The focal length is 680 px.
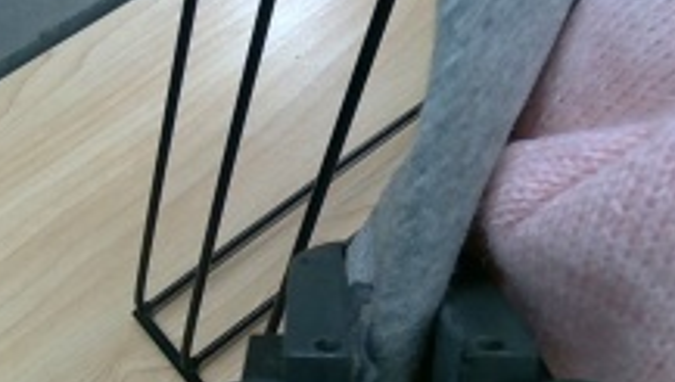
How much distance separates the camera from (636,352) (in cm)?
8.7

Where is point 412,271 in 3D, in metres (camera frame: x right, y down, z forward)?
(0.010, 0.011, 0.087)

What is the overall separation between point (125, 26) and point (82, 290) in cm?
15.5

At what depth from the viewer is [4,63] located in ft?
4.065

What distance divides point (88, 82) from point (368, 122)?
13.8 centimetres

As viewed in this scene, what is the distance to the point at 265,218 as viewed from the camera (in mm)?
268

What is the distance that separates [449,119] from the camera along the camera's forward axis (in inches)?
3.31

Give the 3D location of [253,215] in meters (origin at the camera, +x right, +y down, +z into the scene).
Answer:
(-0.034, 0.010, 0.273)

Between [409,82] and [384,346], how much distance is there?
0.238m

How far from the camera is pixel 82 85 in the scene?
326 mm

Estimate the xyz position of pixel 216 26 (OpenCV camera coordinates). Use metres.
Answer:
(-0.061, -0.082, 0.346)

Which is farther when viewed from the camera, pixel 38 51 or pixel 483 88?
pixel 38 51

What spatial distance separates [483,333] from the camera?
8.0 centimetres

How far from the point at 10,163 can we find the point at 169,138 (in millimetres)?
135

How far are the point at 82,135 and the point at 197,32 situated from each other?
8.0 centimetres

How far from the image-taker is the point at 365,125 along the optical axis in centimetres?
29.9

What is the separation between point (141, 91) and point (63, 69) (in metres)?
0.046

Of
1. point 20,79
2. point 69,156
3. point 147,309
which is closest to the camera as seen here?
point 147,309

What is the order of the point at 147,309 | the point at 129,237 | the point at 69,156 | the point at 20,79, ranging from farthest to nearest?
the point at 20,79, the point at 69,156, the point at 129,237, the point at 147,309

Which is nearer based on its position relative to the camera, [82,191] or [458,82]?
[458,82]

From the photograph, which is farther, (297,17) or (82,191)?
(297,17)

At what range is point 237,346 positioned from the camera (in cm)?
23.7

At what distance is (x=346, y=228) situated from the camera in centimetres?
26.6
